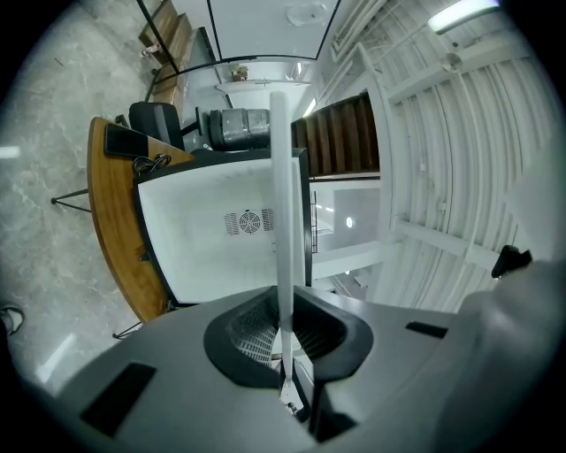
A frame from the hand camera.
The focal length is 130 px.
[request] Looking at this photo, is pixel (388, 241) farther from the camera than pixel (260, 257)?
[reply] Yes.
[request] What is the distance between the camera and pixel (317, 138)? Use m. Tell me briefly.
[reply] Maybe 2.19 m.
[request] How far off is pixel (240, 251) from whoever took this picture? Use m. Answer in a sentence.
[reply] It's roughly 0.52 m from the lens.
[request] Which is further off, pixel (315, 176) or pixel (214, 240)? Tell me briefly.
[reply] Pixel (315, 176), by depth.
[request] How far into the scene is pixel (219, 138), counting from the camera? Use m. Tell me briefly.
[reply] Close to 1.84 m.
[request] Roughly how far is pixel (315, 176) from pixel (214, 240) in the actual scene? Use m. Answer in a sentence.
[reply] My estimate is 2.40 m.
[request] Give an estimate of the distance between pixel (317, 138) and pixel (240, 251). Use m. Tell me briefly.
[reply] approx 2.51 m
